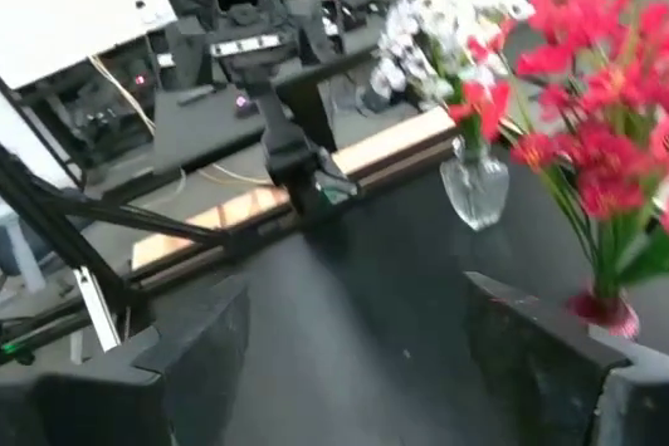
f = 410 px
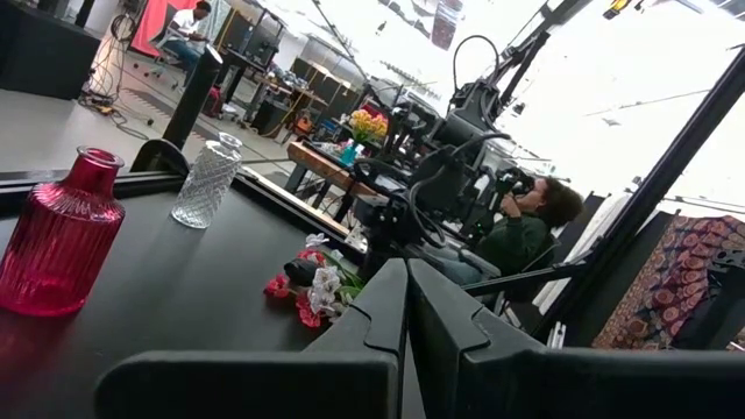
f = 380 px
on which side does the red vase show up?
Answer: left
